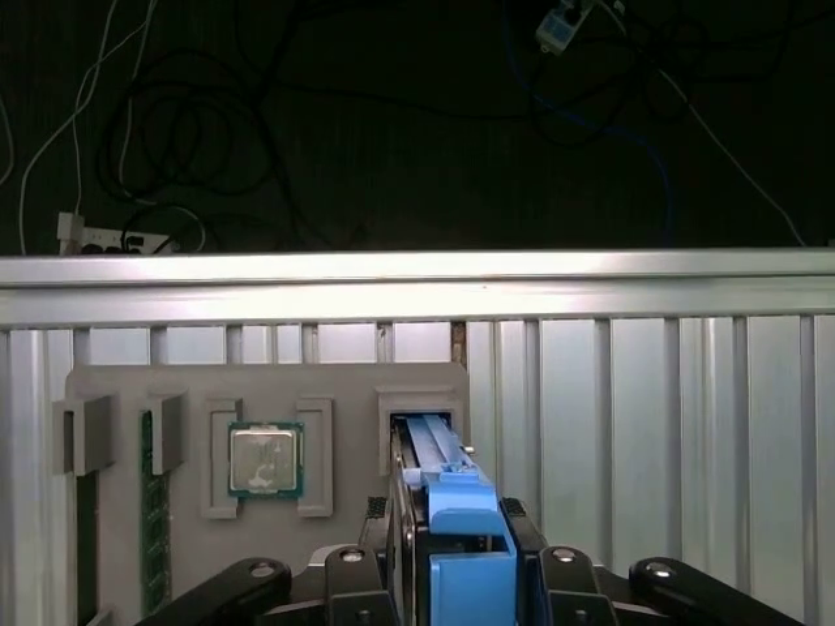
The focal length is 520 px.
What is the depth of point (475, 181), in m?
1.110
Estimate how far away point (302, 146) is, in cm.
109.1
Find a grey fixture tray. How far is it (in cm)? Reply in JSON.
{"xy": [131, 391], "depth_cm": 26.2}
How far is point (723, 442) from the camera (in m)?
0.287
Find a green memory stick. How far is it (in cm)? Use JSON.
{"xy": [155, 521], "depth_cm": 24.6}
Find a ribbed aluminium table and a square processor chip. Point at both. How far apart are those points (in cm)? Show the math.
Ribbed aluminium table: pixel (651, 432), depth ~ 28.5 cm
Square processor chip: pixel (266, 461), depth ~ 25.4 cm
Difference across the image ~ 20.4 cm
Depth difference = 28.5 - 25.4 = 3.1 cm
Straight-line distance = sqrt(difference across the image**2 + depth difference**2) = sqrt(20.4**2 + 3.1**2) = 20.6 cm
